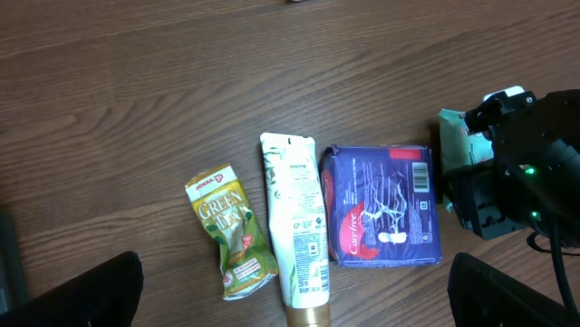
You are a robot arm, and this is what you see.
the spot at pixel (207, 243) depth estimate ... 33.7 cm.
deeper object, the spot at pixel (421, 238) vs the spot at pixel (406, 288) ... The spot at pixel (406, 288).
measured depth of the spot at pixel (277, 212) ... 31.9 cm.
distance the spot at pixel (187, 92) to the spot at pixel (391, 253) ... 29.9 cm.
